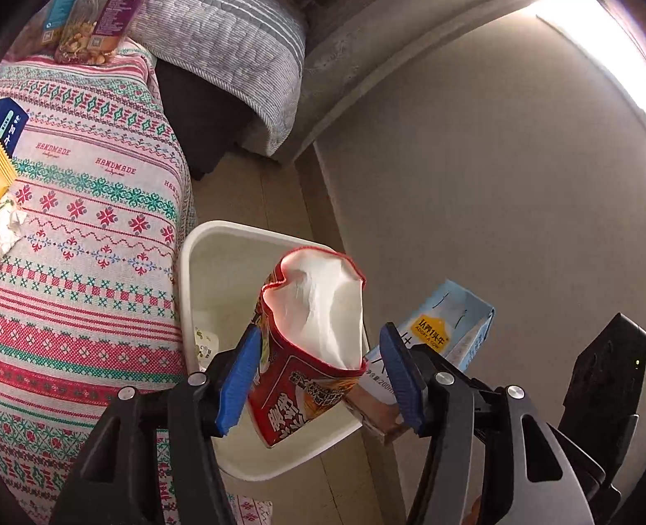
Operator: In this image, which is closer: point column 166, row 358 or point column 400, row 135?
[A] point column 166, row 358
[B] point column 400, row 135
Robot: [A]
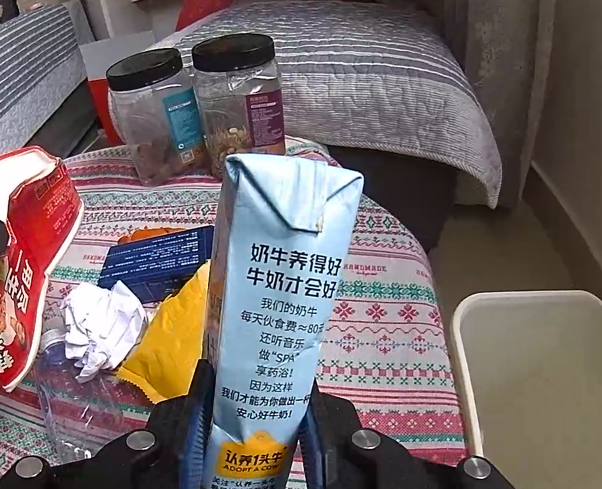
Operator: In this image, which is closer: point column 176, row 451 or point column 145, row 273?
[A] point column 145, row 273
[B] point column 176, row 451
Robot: [B]
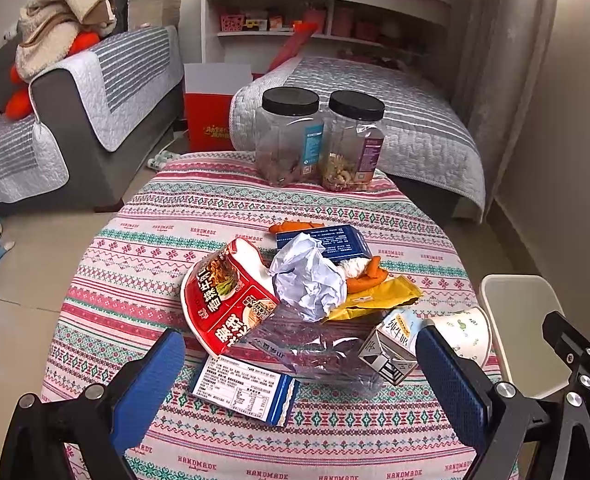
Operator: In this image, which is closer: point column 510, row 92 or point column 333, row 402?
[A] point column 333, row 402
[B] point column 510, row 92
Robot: [A]
